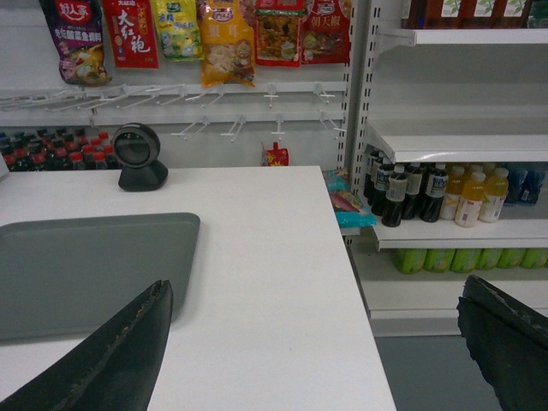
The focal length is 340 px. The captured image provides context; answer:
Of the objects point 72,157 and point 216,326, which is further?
point 72,157

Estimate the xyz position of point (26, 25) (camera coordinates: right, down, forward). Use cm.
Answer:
(-77.2, -56.2, 103.7)

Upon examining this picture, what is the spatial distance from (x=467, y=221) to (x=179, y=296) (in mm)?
998

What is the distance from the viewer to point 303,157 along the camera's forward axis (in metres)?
1.280

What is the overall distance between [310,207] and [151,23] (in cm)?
78.7

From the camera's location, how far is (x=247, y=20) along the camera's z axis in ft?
3.308

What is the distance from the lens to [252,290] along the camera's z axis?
0.460 metres

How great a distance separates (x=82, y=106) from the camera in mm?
1152

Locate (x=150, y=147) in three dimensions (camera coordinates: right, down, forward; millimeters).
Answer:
(-264, -128, 689)

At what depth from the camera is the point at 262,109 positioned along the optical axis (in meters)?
1.183

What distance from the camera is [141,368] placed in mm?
79

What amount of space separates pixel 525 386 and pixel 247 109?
118.4cm

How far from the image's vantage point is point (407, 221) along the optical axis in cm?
115.4

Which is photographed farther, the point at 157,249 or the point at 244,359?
the point at 157,249

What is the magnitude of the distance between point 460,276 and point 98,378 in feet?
4.723

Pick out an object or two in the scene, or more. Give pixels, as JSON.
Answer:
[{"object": "tray", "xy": [85, 271]}, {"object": "shelf", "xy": [462, 142]}]

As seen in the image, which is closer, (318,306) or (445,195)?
(318,306)

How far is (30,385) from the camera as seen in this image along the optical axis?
60mm
